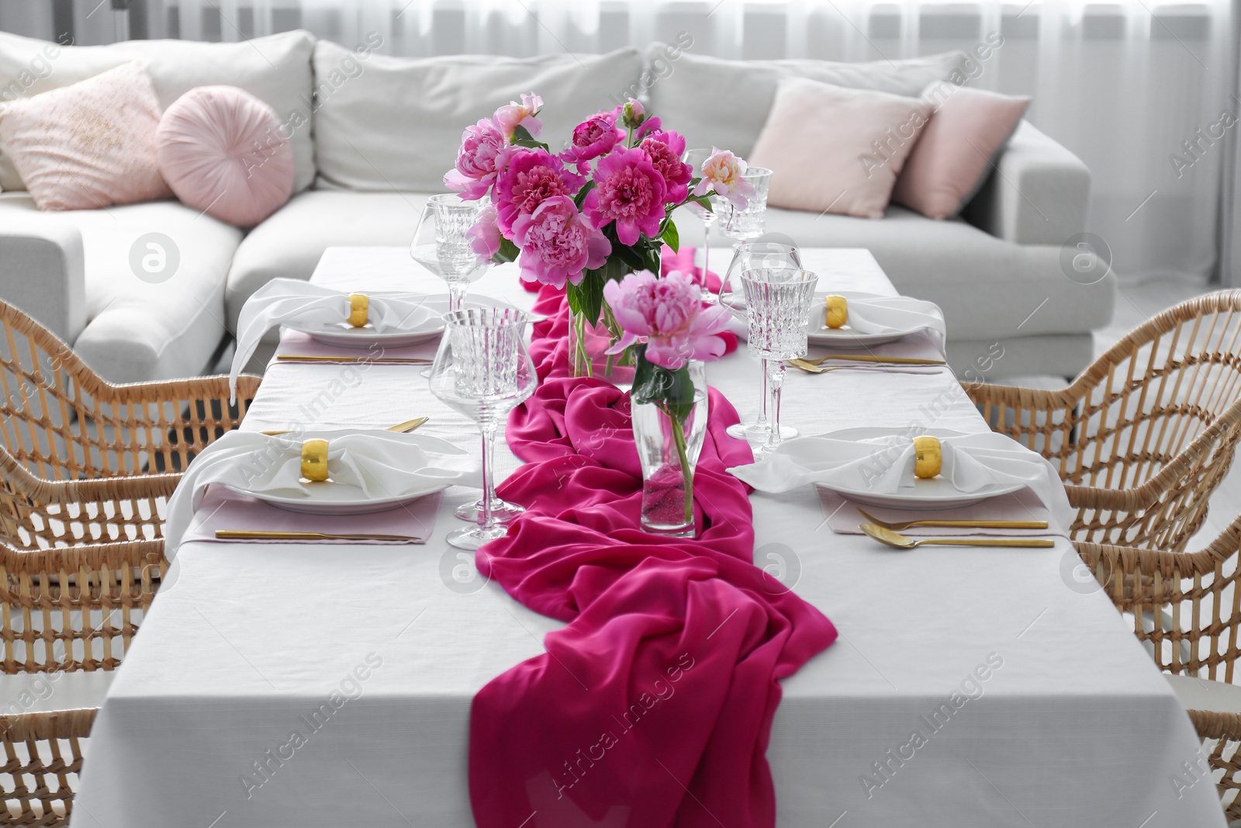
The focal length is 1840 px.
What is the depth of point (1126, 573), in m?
2.163
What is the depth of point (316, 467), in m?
2.081
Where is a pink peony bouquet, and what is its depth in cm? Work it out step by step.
Position in the image: (583, 200)
Opposite edges: (444, 182), (742, 207)
Apparent span = √((742 - 444)² + (207 - 182)²) = 299 px
Physical span ≈ 34.8 cm
Distance from the camera = focal length · physical span / apparent span = 1840 · 34.8 / 299 = 214.2 cm
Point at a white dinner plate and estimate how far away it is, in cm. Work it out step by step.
Position in the image: (351, 494)
Opposite edges: (225, 486), (458, 479)
Apparent span = √((458 - 225)² + (486 - 479)²) = 233 px
Physical span ≈ 26.1 cm
Distance from the camera = focal length · physical span / apparent span = 1840 · 26.1 / 233 = 206.1 cm
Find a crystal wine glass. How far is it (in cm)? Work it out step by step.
Position in the image: (484, 387)
Opposite edges: (477, 546), (484, 308)
Apparent span = √((484 - 477)² + (546 - 308)²) = 238 px
Physical span ≈ 25.5 cm
Distance from the camera = focal length · physical span / apparent span = 1840 · 25.5 / 238 = 197.1 cm
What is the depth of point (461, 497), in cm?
213.8
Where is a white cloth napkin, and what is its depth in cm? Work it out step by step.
Position in the image: (900, 462)
Opposite edges: (729, 469), (1059, 477)
Apparent span = √((1059 - 729)² + (477 - 469)²) = 330 px
Physical span ≈ 38.3 cm
Distance from the camera = focal length · physical span / apparent span = 1840 · 38.3 / 330 = 213.6 cm
